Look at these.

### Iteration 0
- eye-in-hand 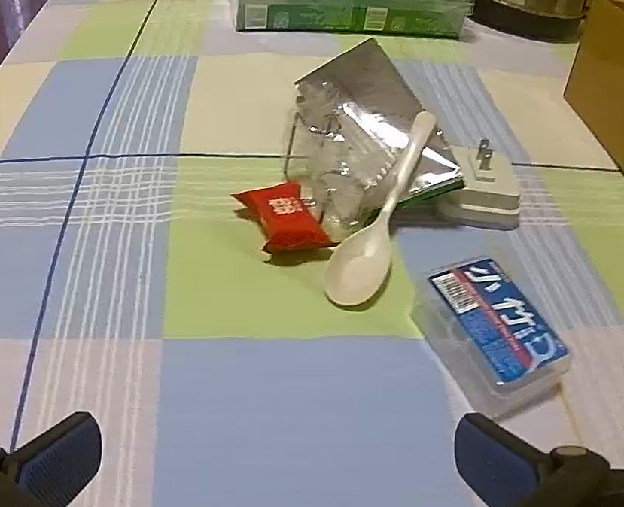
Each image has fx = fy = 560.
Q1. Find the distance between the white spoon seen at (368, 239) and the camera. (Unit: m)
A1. 0.324 metres


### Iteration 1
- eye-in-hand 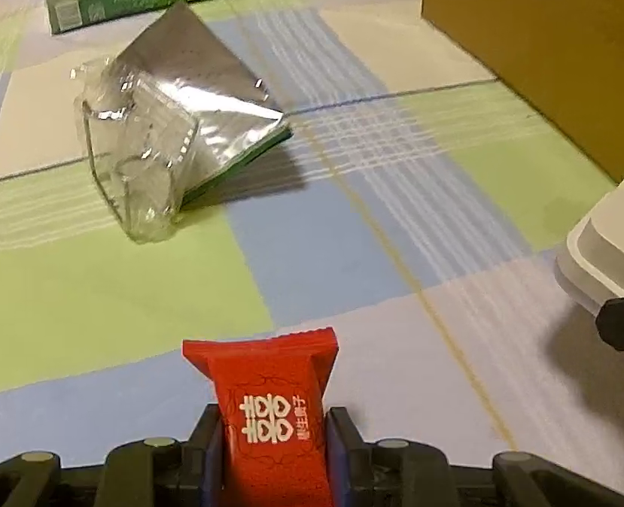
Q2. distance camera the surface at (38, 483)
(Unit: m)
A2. 0.076 metres

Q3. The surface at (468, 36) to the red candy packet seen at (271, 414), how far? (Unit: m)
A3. 0.407 metres

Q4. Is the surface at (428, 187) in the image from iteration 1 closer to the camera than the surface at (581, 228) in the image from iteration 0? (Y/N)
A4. Y

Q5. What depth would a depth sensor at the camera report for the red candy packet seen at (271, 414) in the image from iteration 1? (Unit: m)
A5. 0.129 metres

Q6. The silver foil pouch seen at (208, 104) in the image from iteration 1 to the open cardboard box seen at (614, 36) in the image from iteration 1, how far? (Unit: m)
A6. 0.244 metres

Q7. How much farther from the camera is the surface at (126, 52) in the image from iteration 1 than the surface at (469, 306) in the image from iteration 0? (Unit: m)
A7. 0.070 metres

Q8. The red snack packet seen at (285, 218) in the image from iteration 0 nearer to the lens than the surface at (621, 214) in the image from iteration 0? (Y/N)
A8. Y

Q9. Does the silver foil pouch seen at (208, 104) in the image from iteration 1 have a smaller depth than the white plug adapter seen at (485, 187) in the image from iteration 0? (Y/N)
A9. Y

